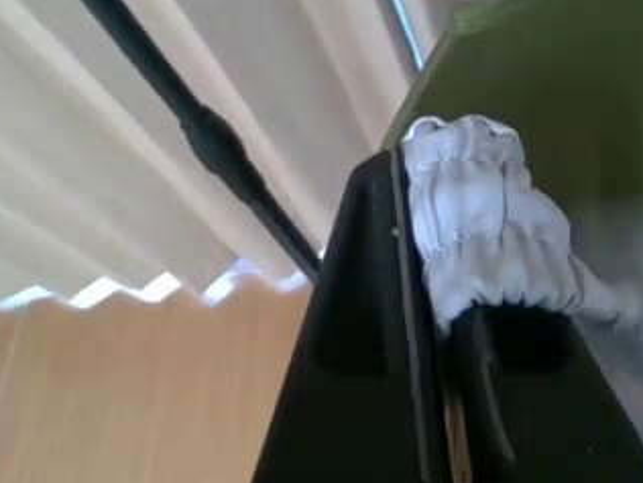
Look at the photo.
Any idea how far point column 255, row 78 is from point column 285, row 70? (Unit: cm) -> It's about 4.0 cm.
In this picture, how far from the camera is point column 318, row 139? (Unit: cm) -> Roughly 90.4 cm.
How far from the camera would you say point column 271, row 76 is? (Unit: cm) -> Its depth is about 78.6 cm.
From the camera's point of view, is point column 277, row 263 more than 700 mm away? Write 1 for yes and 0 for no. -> 1
